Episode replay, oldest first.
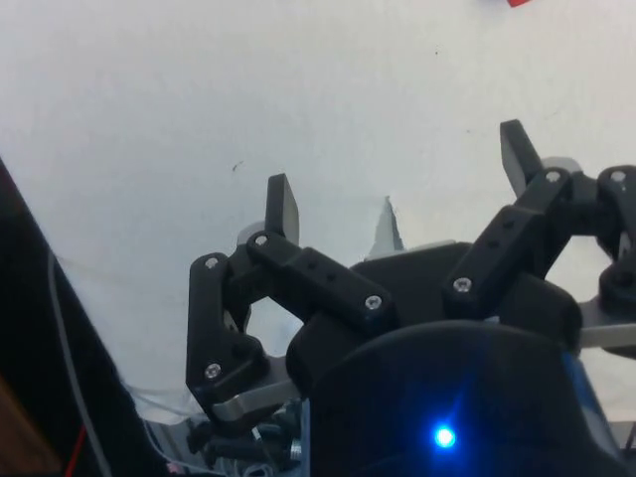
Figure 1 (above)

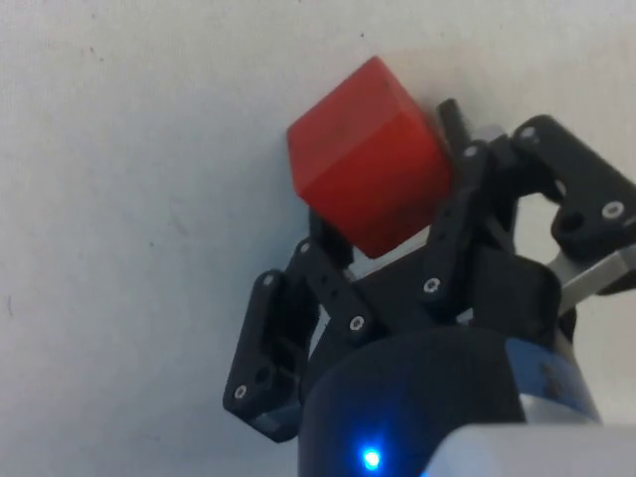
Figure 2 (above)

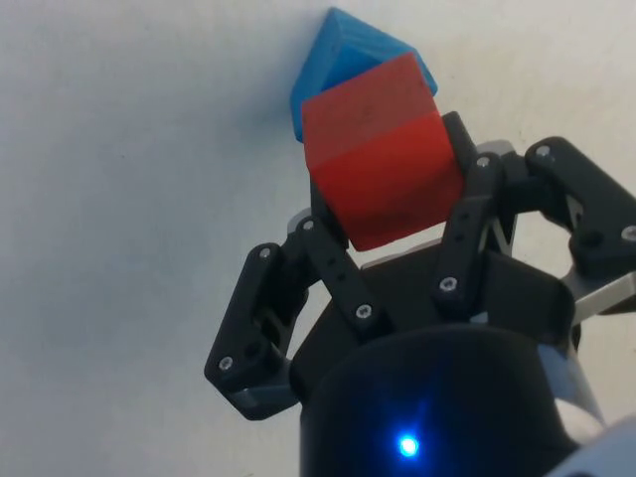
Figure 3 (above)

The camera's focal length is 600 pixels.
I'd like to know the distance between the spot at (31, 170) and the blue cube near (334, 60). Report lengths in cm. Approximately 18.4cm.
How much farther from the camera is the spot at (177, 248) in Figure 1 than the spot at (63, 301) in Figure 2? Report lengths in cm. 36.6cm.
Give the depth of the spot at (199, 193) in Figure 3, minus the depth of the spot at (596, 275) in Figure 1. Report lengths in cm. -33.3cm.
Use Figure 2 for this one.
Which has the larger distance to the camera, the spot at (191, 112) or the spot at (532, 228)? The spot at (532, 228).
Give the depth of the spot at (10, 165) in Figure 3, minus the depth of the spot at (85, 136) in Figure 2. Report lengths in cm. 8.1cm.
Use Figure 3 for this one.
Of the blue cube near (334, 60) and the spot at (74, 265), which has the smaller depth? The blue cube near (334, 60).
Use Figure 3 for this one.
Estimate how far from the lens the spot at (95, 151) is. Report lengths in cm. Approximately 33.0cm.
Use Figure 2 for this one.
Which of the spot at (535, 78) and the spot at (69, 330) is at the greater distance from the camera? The spot at (69, 330).
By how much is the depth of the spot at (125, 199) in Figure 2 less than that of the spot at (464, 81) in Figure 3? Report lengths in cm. 5.1cm.
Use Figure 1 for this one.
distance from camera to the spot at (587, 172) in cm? Approximately 59.5cm.
